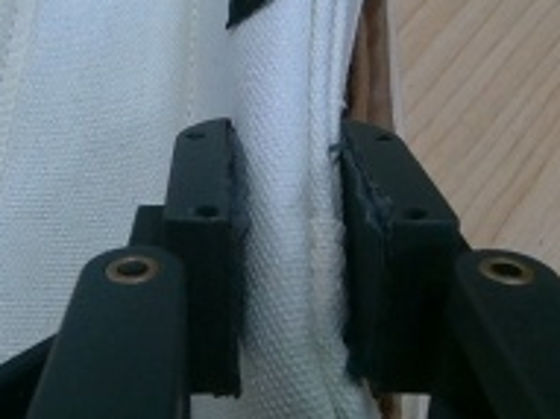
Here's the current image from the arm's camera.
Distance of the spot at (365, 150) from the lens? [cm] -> 10.0 cm.
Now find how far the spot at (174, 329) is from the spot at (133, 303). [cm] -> 0.7 cm.
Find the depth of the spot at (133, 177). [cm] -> 15.9 cm.
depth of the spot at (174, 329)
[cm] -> 6.5 cm.
